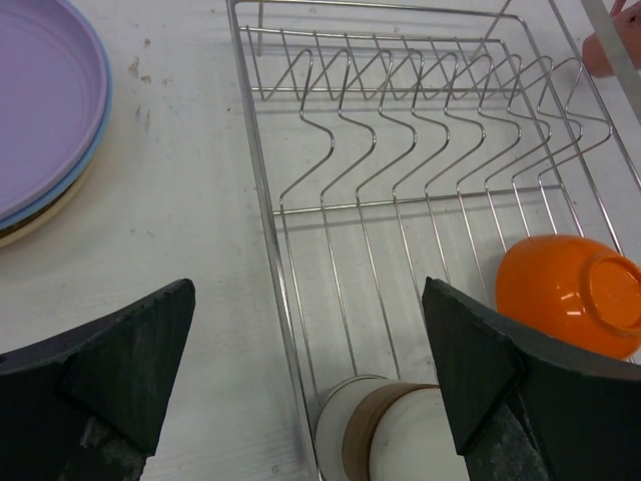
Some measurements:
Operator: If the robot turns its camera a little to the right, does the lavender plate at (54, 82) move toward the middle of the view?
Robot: no
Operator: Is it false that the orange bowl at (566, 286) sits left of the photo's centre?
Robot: yes
